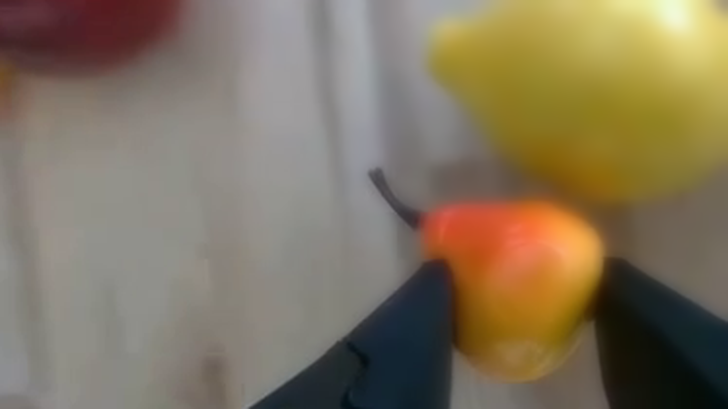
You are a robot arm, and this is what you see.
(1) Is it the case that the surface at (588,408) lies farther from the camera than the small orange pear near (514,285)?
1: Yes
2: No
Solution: 1
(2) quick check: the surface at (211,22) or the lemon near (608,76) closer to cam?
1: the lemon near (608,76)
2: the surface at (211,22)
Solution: 1
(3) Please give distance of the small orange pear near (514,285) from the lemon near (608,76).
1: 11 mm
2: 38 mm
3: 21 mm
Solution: 2
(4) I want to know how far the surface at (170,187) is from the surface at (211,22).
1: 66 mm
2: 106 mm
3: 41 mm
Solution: 3
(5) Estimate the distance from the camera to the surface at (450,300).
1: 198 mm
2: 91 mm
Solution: 2
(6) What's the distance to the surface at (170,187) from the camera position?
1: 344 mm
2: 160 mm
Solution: 2
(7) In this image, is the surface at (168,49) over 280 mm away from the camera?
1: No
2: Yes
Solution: 1
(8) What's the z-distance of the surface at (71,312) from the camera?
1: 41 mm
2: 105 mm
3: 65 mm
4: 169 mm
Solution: 4
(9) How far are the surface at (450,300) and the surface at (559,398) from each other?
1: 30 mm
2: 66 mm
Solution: 2
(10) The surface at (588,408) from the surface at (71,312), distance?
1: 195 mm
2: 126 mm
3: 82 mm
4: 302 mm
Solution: 2
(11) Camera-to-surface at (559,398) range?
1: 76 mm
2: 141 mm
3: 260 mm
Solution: 2
